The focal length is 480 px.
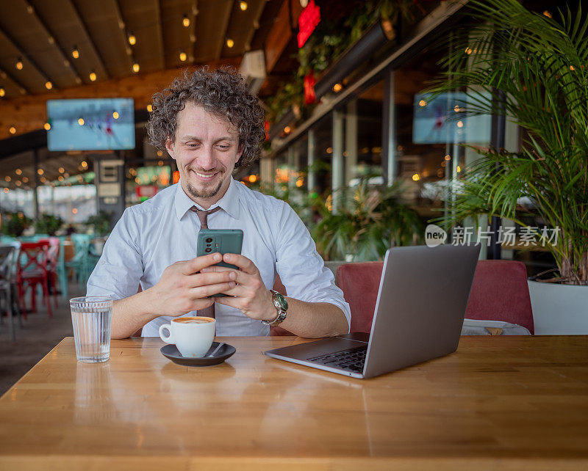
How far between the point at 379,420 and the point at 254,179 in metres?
13.2

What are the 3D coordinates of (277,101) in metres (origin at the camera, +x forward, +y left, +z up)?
(9.96, 0.34, 2.78)

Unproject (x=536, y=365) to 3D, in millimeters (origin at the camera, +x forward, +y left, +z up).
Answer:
(1050, -529, -285)

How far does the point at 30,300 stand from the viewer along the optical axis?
680 centimetres

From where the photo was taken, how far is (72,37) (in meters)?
8.40

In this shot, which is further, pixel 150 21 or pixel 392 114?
pixel 150 21

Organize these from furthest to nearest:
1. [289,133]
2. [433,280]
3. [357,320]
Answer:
1. [289,133]
2. [357,320]
3. [433,280]

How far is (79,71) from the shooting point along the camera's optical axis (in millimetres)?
10383

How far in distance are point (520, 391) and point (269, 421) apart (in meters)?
0.48

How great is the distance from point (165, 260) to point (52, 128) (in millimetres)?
10136

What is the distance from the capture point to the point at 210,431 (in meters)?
0.69

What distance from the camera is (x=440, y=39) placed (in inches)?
148

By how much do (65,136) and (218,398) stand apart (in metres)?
10.8

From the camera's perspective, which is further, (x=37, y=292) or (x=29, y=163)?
(x=29, y=163)

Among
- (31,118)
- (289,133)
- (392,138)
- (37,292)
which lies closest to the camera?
(392,138)

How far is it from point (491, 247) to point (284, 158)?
946 cm

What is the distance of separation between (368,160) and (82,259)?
4.97m

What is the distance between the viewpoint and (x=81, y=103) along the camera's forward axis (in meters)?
10.2

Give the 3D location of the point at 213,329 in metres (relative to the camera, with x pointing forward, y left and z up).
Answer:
(1.05, 0.18, -0.21)

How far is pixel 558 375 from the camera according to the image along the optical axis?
981 millimetres

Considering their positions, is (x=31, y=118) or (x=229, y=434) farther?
(x=31, y=118)

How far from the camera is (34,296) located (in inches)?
227

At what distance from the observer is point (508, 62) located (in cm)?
216
